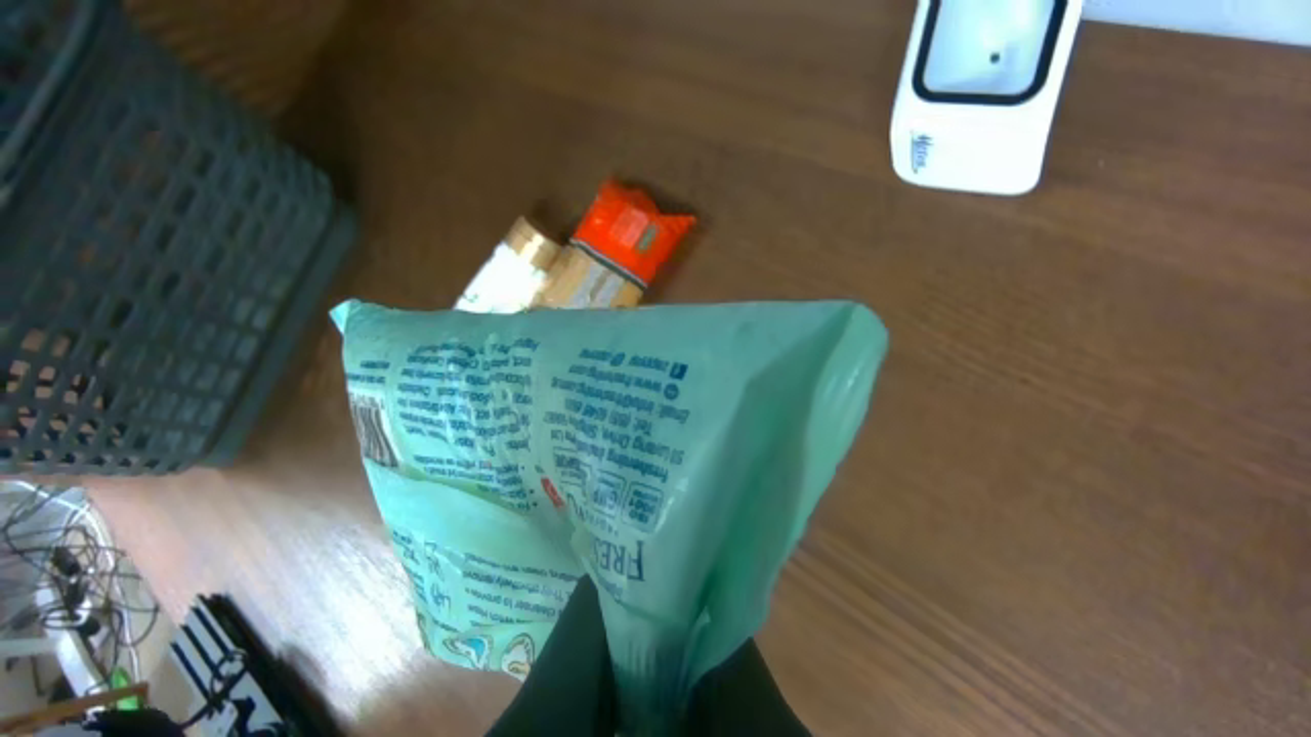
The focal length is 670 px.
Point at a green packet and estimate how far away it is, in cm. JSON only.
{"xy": [611, 447], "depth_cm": 7.9}
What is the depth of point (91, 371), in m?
0.549
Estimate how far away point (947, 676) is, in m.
0.370
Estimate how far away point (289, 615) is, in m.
0.601
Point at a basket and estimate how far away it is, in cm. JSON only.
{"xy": [179, 228], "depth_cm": 56.5}
